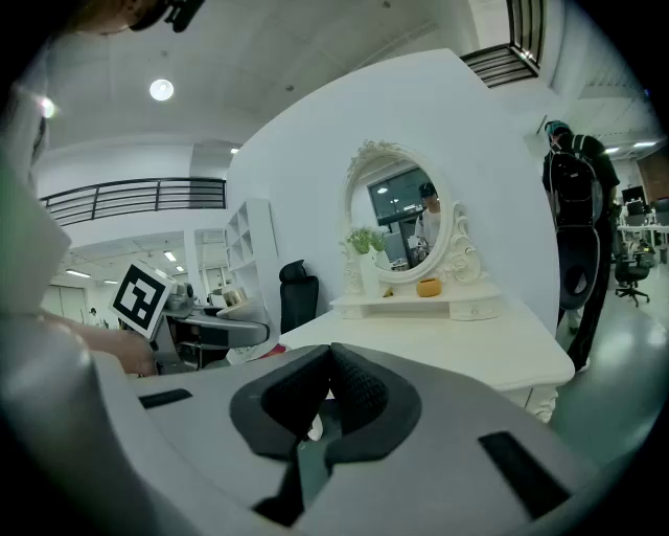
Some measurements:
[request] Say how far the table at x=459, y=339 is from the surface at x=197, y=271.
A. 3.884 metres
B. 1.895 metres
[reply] A
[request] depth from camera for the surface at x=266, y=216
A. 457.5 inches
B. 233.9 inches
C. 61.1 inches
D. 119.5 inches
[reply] C
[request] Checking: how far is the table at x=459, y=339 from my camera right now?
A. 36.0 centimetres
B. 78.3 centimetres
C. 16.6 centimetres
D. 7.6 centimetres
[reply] A
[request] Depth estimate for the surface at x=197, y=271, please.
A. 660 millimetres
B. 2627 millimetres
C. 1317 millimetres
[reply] B
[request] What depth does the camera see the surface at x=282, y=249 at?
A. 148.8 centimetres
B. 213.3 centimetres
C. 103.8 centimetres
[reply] A
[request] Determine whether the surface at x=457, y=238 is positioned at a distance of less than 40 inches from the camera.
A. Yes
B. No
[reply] A
